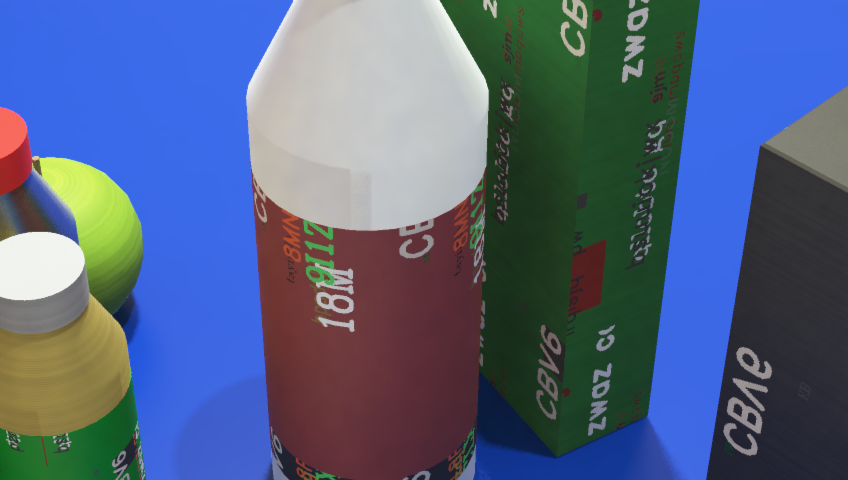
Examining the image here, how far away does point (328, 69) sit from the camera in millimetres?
471

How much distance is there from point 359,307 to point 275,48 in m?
0.079

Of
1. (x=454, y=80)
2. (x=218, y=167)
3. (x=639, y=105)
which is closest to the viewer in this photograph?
(x=454, y=80)

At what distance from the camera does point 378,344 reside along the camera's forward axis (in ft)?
1.697

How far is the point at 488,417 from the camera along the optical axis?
61.7cm

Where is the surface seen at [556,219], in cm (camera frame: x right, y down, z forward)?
(4.1, -0.6, 54.5)

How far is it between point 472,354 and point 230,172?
208mm

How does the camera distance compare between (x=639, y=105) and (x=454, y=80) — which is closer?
(x=454, y=80)

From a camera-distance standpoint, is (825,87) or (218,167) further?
(825,87)

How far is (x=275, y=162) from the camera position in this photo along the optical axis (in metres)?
0.488

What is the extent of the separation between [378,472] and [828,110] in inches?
7.22

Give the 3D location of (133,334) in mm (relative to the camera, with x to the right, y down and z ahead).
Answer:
(-107, 35, 648)

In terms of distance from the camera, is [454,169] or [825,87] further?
[825,87]

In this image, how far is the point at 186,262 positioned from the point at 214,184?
0.161 ft

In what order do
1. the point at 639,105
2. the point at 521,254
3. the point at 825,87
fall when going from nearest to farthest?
the point at 639,105
the point at 521,254
the point at 825,87

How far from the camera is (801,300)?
471 mm

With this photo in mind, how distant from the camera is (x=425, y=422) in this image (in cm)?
54.5

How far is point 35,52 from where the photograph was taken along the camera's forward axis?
0.789 meters

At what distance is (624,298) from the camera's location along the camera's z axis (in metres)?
0.571

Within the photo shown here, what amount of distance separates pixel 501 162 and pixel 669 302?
13.0 centimetres

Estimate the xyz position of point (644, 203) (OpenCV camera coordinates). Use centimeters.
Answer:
(6.8, -1.1, 54.8)

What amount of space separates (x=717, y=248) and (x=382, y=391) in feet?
0.679

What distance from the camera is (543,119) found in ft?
1.743
